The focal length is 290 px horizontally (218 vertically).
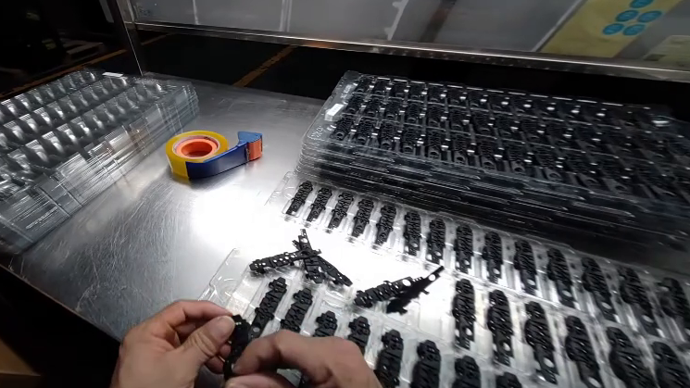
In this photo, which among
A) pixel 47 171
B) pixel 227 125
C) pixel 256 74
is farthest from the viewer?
pixel 256 74

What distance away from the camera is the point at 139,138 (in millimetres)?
415

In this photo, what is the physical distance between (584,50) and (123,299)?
811mm

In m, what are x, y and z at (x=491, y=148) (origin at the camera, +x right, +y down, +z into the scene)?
(0.187, -0.088, 0.498)

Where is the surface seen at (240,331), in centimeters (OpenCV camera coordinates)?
(-8.8, 15.5, 26.7)

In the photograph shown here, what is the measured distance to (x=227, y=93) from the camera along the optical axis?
65.6cm

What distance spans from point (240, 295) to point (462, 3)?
2.189 ft

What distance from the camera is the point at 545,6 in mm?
526

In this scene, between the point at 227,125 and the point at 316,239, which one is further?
the point at 227,125

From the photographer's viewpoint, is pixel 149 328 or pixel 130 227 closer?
pixel 149 328

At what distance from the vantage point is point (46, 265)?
0.300 metres

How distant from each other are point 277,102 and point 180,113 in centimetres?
24.4

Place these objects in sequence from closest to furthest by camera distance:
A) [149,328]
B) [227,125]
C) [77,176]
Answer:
[149,328]
[77,176]
[227,125]

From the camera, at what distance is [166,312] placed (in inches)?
9.20

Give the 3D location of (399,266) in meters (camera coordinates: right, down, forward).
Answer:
(0.057, 0.113, 0.442)

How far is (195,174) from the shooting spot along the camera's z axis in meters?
0.439

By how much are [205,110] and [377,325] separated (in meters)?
0.581

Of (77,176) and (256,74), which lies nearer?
(77,176)

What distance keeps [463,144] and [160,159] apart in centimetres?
50.2

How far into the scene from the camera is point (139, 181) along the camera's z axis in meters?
0.458

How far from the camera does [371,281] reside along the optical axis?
0.406 m

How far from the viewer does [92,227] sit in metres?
0.348

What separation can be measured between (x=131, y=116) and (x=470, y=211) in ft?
1.818
